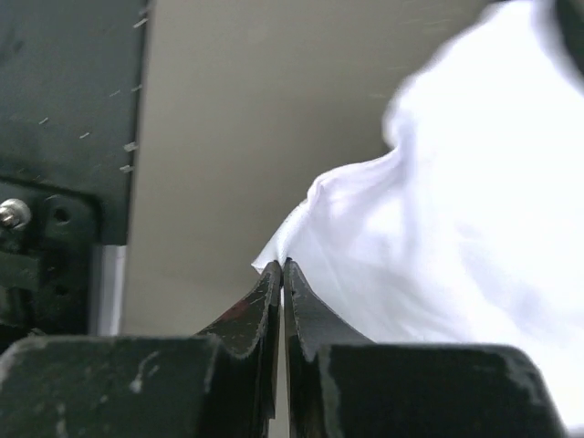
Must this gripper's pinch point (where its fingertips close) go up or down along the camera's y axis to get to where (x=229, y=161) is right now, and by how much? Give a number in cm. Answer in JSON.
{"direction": "up", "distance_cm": 4.7}

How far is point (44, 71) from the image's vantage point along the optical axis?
144 mm

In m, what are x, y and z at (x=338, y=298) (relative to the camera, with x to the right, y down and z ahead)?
(0.022, 0.037, 0.170)

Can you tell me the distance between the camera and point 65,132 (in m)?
0.15

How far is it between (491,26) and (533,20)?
1.6 cm

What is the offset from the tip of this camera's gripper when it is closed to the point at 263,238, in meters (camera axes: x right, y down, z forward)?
(-0.010, -0.012, 0.022)

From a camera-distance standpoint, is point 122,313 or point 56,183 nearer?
point 56,183

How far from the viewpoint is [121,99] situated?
0.490 ft

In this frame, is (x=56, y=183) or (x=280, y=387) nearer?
(x=280, y=387)

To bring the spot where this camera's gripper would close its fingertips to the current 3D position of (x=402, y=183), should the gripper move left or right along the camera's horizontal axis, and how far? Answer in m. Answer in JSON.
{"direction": "right", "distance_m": 0.054}

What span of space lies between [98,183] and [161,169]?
0.098 ft

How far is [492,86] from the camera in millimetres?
145

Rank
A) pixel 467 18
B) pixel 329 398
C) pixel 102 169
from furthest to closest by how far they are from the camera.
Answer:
pixel 102 169 → pixel 467 18 → pixel 329 398

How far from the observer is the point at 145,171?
161 millimetres

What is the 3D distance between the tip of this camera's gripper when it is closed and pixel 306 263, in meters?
0.02

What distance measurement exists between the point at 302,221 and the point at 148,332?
106 mm

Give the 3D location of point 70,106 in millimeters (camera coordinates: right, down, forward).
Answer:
(-93, -49, 149)

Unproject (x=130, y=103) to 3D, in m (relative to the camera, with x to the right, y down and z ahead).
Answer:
(-0.068, -0.050, 0.150)

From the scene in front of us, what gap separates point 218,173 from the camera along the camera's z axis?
0.528 feet

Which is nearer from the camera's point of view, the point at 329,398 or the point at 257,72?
the point at 329,398

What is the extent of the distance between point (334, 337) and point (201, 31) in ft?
0.42

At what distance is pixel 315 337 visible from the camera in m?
0.07

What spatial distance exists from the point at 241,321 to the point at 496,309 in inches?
5.56

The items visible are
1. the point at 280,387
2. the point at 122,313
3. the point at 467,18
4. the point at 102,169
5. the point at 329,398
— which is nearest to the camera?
the point at 329,398

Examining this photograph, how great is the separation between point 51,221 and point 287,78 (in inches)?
4.95

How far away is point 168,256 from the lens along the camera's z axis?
0.18 metres

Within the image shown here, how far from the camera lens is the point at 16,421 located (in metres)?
0.03
